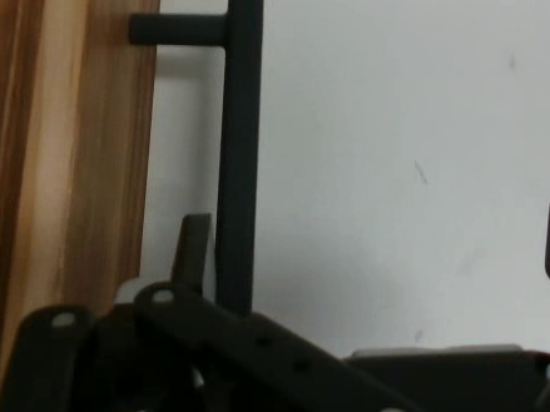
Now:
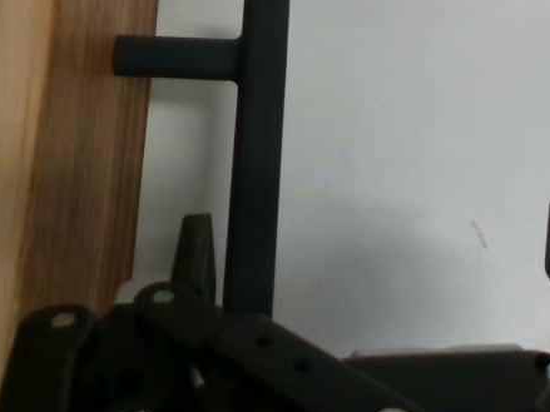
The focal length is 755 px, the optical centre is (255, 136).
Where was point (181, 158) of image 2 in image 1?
[181, 116]
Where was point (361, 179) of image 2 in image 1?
[324, 128]
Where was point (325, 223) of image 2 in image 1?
[296, 162]
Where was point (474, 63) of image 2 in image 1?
[411, 36]
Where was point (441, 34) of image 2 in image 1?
[385, 14]
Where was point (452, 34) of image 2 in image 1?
[394, 14]
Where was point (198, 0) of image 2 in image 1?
out of view
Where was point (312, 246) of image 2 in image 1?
[286, 180]
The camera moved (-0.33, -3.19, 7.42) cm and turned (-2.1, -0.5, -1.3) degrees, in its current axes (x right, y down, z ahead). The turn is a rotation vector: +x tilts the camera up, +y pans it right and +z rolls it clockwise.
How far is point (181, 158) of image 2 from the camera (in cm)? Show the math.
Same point in image 1: (181, 116)
Lens distortion: small
Corrected for the turn = (181, 116) rotated by (2.1, 0.5, 1.3) degrees = (188, 87)
Parallax in y = 87 - 158 = -71 px
Pixels from centre = 87 - 136 = -49 px
Depth = (focal length × move down - pixels from centre × move ahead) / parallax = (755 × (-3.19) - (-49) × 7.42) / (-71) = (-2408.45 - (-363.58)) / (-71) = -2044.87 / (-71) = 28.8 cm
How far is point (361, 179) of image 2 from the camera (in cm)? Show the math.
Same point in image 1: (324, 128)
Lens distortion: small
Corrected for the turn = (324, 128) rotated by (2.1, 0.5, 1.3) degrees = (331, 102)
Parallax in y = 102 - 179 = -77 px
Pixels from centre = 102 - 136 = -34 px
Depth = (focal length × move down - pixels from centre × move ahead) / parallax = (755 × (-3.19) - (-34) × 7.42) / (-77) = (-2408.45 - (-252.28)) / (-77) = -2156.17 / (-77) = 28.0 cm
